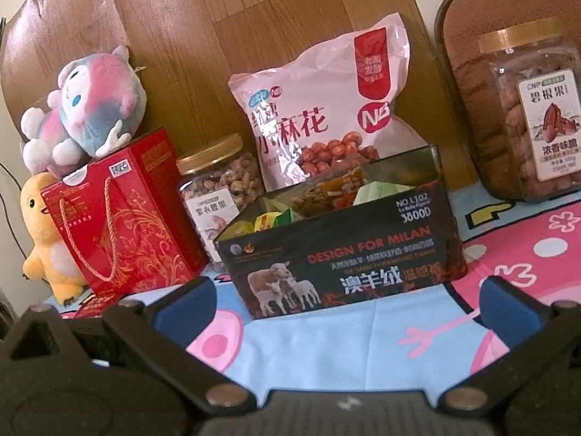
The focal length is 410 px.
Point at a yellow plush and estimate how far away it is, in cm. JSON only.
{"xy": [51, 262], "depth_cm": 53.2}
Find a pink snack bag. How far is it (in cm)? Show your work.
Position in the image: (316, 110)
Endpoints: (255, 136), (406, 80)
Size in pixels = √((406 - 255)² + (136 - 80)²) = 161 px
Real size ≈ 19.6 cm
Depth = focal length × real size / size in pixels = 410 × 19.6 / 161 = 49.9 cm
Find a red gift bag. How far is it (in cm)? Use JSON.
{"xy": [120, 218], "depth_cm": 47.7}
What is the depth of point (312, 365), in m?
0.272
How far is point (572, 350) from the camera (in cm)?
7.0
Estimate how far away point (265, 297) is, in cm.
34.6
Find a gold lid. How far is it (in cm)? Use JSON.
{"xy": [539, 30], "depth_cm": 33.0}
